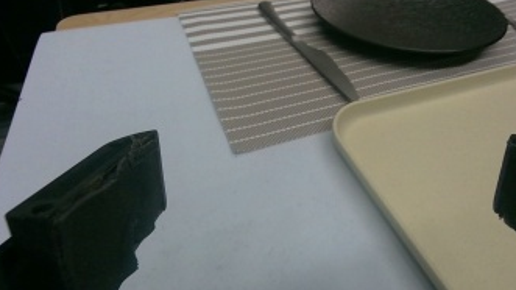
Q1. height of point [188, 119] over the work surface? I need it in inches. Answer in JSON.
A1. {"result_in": 0.0}

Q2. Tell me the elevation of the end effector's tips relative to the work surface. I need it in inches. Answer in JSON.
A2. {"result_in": 3.3}

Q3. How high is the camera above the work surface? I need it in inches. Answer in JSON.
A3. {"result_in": 6.5}

